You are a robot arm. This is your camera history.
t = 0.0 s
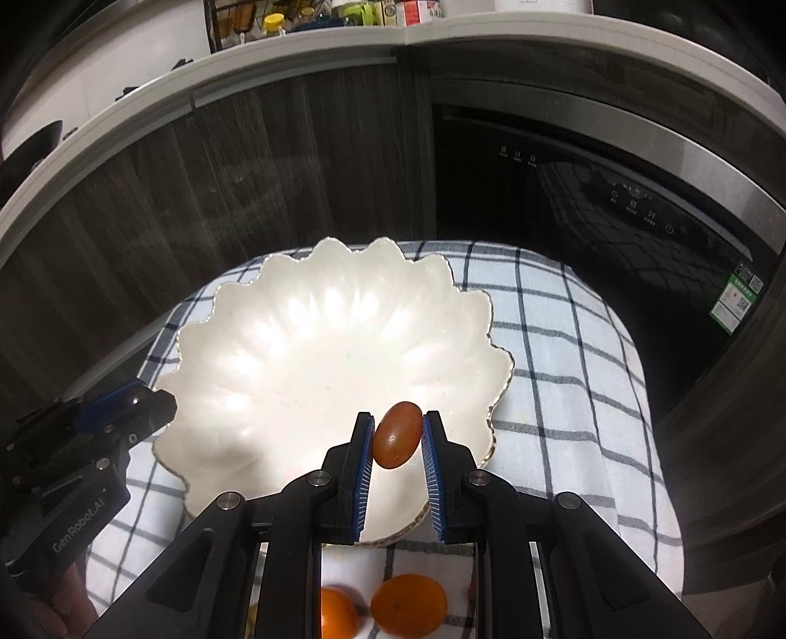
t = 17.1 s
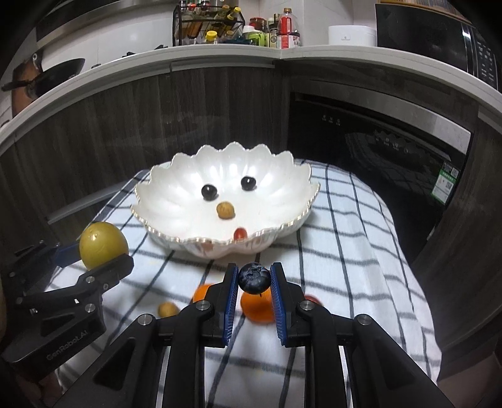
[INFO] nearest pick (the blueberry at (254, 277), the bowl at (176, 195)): blueberry
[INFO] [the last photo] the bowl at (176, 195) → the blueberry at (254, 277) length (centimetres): 28.3
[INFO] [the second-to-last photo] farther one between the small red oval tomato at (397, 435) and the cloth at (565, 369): cloth
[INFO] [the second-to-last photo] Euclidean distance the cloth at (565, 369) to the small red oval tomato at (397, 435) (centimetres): 20.8
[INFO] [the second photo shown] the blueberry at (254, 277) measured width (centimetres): 1.9
